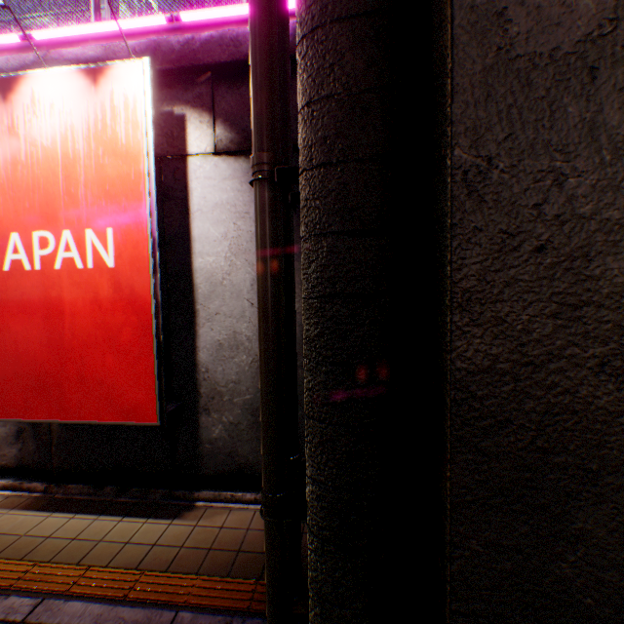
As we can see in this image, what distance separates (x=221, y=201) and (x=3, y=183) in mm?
2663

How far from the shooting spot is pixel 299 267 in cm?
425

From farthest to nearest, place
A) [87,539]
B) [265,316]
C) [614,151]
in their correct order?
[87,539] > [265,316] > [614,151]

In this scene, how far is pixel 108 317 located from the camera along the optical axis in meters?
3.87

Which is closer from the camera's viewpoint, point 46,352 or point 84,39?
point 46,352

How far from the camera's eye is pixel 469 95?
1.39 meters

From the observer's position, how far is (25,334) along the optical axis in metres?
4.01

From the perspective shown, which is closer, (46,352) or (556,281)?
(556,281)

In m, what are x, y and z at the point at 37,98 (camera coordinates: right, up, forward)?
(-3.35, 2.60, 3.81)

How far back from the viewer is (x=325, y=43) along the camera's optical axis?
185cm

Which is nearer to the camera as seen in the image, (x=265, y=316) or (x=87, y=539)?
(x=265, y=316)

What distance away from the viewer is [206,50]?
402 cm

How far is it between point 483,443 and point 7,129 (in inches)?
233

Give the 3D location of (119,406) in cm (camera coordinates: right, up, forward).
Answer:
(-242, -118, 392)

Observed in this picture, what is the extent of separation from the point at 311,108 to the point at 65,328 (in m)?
3.98

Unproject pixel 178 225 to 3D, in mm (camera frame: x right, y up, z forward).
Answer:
(-1875, 1215, 4395)

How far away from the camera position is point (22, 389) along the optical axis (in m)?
4.06

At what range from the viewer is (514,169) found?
139 cm

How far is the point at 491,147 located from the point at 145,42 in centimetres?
491

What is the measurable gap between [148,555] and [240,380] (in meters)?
2.16

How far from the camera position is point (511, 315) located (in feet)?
4.67

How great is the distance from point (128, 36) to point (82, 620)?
282 inches

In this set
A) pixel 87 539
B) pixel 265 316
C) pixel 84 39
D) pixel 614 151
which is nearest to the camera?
pixel 614 151
